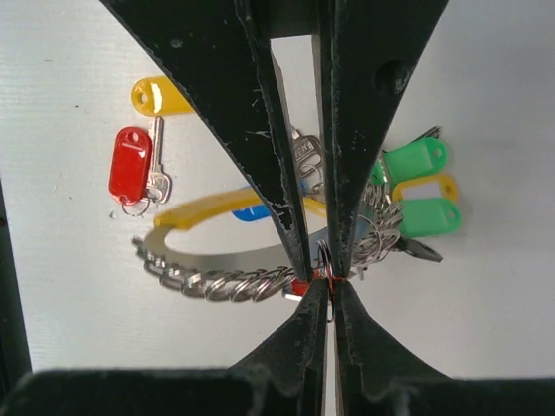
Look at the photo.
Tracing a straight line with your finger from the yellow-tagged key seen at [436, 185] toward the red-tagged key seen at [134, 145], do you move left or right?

Left.

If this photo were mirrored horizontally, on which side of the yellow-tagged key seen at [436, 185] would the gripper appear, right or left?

Right.

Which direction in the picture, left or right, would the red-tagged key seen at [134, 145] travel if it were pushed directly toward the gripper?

Right.

